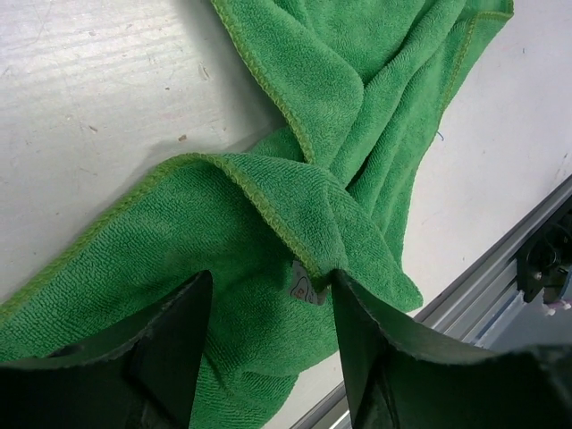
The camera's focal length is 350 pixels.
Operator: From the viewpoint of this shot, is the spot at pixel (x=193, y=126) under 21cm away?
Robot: yep
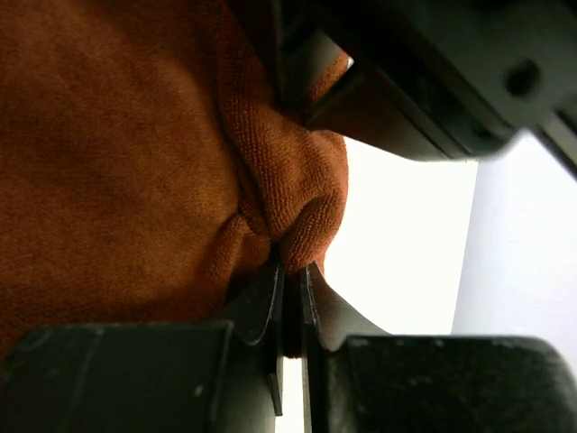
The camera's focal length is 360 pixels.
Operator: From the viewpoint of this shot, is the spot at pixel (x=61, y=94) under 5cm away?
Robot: nope
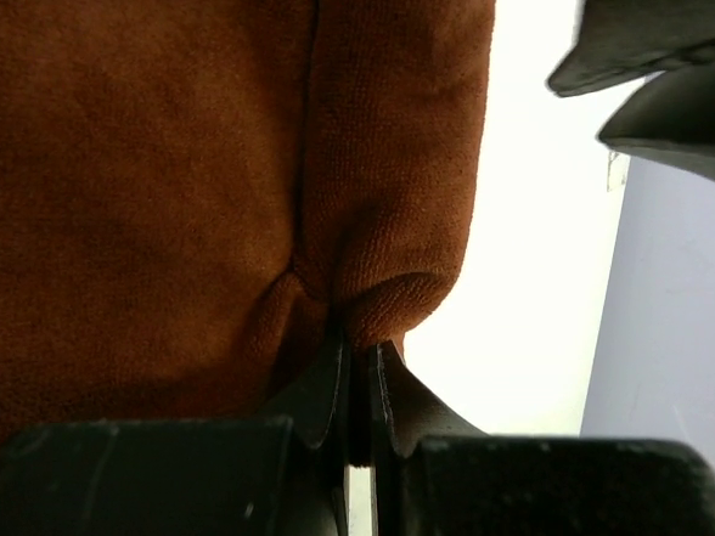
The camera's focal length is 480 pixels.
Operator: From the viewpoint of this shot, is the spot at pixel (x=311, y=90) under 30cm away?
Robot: yep
